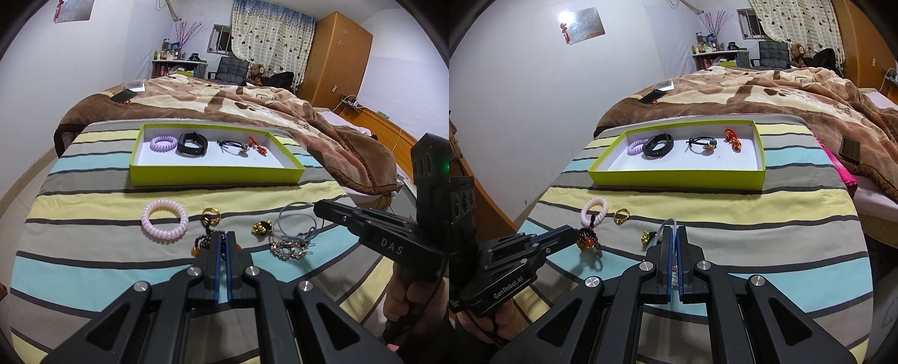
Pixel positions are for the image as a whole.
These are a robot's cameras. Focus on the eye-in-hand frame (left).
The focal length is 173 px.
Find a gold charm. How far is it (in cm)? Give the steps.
Position in the image: (260, 228)
Endpoints: (252, 229), (272, 227)
Apparent span = √((272 - 252)² + (229 - 227)²) = 20 px
Physical span ≈ 2.4 cm
Depth = focal length × physical span / apparent span = 173 × 2.4 / 20 = 20.8 cm
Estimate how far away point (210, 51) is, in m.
2.034
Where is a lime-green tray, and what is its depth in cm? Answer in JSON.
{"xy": [216, 175], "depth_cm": 23.3}
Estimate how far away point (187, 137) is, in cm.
32.2
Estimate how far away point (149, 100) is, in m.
0.695
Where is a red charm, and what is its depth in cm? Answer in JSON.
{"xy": [257, 145], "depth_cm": 36.0}
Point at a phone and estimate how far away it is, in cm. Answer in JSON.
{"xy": [124, 96], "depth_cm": 65.5}
